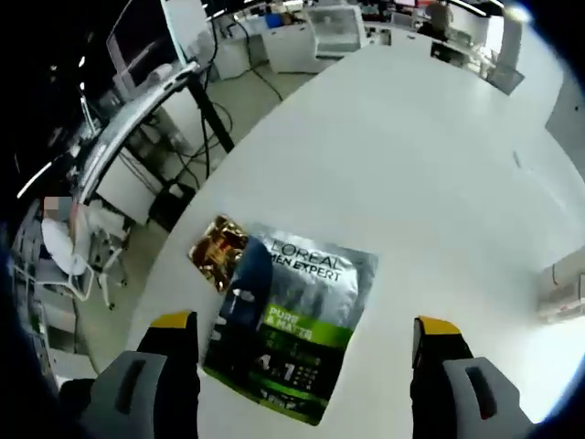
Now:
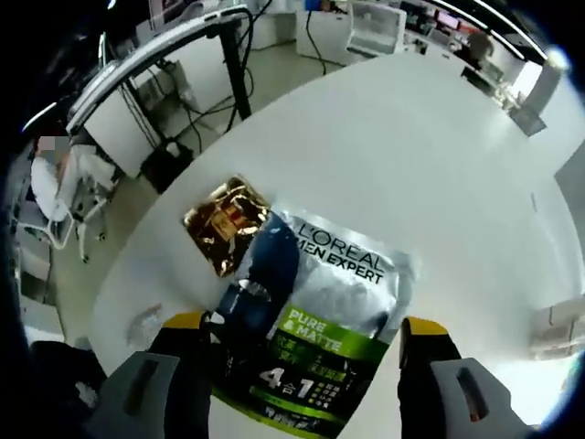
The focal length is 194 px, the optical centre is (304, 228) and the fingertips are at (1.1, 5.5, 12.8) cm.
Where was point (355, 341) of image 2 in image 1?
[324, 329]
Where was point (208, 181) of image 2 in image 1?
[201, 222]
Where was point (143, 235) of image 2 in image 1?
[158, 274]
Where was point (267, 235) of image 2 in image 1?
[248, 254]
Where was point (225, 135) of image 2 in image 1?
[208, 179]
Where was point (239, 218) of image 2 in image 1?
[226, 246]
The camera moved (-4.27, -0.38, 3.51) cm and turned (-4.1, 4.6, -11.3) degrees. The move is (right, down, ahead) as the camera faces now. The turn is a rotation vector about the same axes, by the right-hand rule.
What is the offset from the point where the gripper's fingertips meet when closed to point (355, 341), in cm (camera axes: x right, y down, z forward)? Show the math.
In image 1: (324, 329)
Lens distortion: too large to triangulate
Depth by eye ≈ 10.5 cm
Right of the camera ≈ 3.2 cm
Down from the camera ≈ 7.1 cm
Offset = (right, down, depth) - fingertips = (3.2, 7.1, 10.5) - (1.1, 5.5, 12.8) = (2.1, 1.6, -2.3) cm
Between the fingers? maybe
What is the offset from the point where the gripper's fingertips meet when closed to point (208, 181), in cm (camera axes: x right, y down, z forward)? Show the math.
In image 1: (201, 222)
Lens distortion: too large to triangulate
Depth by eye ≈ 15.3 cm
Right of the camera ≈ -8.5 cm
Down from the camera ≈ -4.2 cm
Offset = (right, down, depth) - fingertips = (-8.5, -4.2, 15.3) - (1.1, 5.5, 12.8) = (-9.6, -9.7, 2.5) cm
Between the fingers? no
